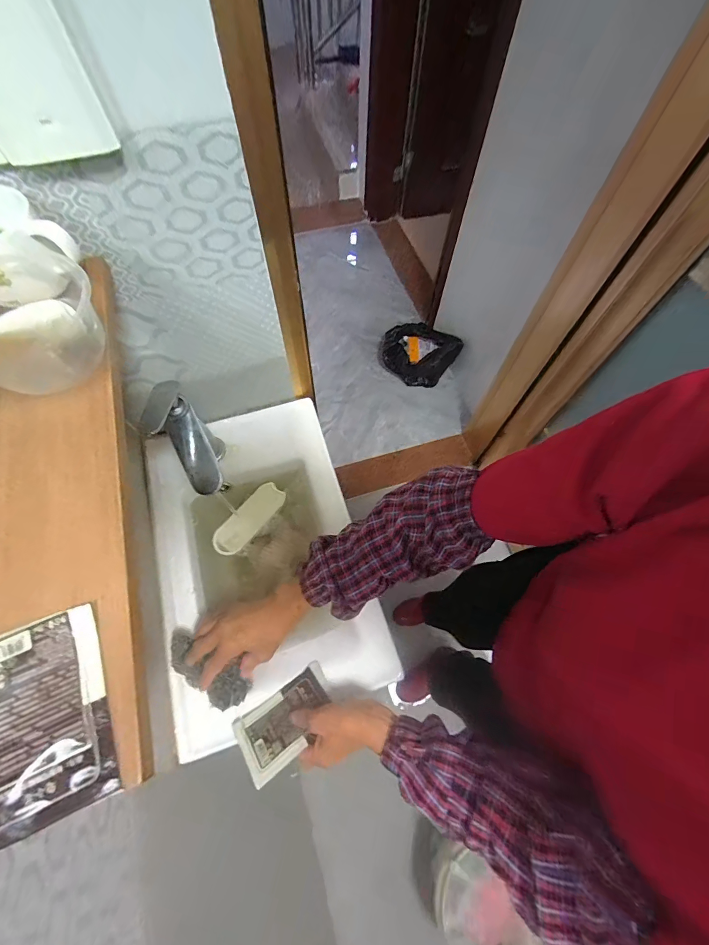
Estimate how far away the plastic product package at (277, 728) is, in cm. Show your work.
Endpoints: (243, 756), (328, 692)
Actual size ~ 13.7 cm
Size in pixels = sqrt((328 - 243)**2 + (756 - 692)**2) = 106 px
Focal length ~ 370 px
Depth = focal length * actual size / size in pixels = 370 * 13.7 / 106 = 47.8 cm
